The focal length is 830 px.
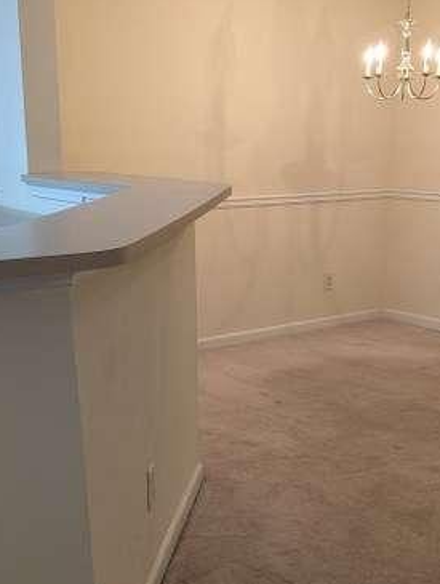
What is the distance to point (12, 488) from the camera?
1646mm

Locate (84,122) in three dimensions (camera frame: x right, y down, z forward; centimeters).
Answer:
(-74, -92, 465)

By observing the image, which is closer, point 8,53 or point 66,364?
point 66,364

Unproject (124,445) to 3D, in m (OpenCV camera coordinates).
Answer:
(-0.24, 0.39, 2.08)

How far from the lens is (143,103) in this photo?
15.9 feet

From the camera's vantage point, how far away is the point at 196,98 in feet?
16.6

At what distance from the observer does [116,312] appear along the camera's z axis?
200cm

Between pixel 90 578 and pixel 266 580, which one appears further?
pixel 266 580

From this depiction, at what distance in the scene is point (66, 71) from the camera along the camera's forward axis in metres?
4.54

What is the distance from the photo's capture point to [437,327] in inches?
234

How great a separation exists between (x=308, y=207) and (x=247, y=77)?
974 mm

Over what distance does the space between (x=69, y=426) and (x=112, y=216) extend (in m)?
0.57

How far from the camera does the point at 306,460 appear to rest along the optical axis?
3496 mm

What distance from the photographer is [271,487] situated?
3.22 m

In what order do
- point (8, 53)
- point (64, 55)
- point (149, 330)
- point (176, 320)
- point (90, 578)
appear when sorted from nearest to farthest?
point (90, 578), point (149, 330), point (176, 320), point (8, 53), point (64, 55)

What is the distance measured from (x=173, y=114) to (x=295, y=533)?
2.90m

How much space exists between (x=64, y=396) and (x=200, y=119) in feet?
11.9

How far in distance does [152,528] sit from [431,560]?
36.8 inches

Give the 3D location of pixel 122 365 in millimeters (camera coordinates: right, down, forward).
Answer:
(-244, 185, 2061)

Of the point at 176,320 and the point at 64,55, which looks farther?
the point at 64,55

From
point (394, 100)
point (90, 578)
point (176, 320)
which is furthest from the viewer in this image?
point (394, 100)

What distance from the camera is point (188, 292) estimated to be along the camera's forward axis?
301 cm

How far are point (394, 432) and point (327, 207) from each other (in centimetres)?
236
